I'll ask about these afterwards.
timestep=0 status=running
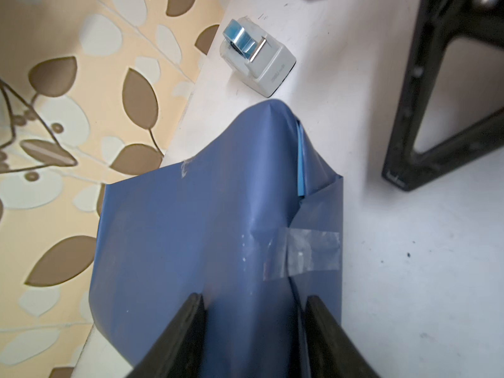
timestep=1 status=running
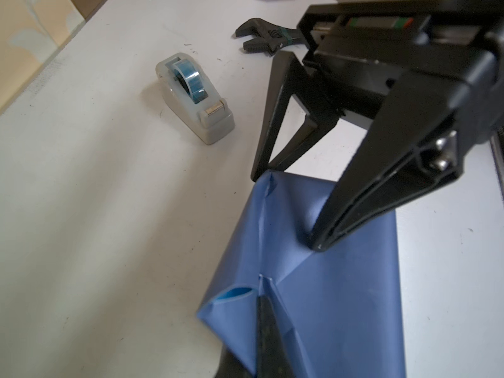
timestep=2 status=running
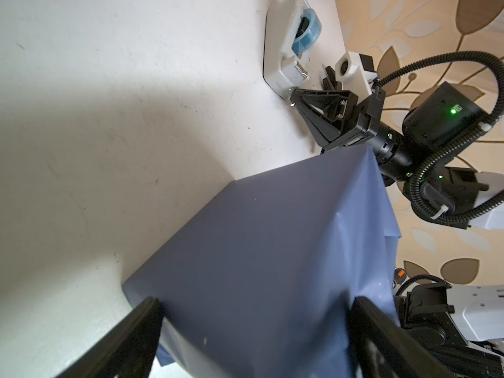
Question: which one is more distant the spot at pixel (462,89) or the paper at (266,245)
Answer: the spot at pixel (462,89)

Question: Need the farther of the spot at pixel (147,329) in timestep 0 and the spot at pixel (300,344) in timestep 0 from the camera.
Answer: the spot at pixel (147,329) in timestep 0

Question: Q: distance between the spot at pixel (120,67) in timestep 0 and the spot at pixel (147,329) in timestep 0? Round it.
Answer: ~49 centimeters

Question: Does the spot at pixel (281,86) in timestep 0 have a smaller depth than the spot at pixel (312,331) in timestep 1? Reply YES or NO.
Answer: NO

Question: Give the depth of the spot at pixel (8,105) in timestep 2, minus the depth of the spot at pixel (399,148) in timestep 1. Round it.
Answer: 4 centimeters

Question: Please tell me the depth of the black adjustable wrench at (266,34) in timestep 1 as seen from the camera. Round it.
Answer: ~37 centimeters

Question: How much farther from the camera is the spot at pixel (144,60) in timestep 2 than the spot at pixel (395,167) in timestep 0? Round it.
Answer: 6 centimeters

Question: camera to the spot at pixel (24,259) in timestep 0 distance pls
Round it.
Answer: ~38 centimeters

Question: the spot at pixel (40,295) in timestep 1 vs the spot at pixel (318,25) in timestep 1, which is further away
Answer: the spot at pixel (40,295) in timestep 1

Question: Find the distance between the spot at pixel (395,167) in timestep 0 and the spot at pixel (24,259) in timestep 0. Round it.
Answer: ~56 centimeters

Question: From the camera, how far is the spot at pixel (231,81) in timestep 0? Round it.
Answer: ~36 centimeters

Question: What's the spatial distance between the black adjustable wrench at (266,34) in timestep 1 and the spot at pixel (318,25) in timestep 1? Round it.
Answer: ~30 centimeters

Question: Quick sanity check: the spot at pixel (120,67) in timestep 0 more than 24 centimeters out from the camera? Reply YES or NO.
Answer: YES

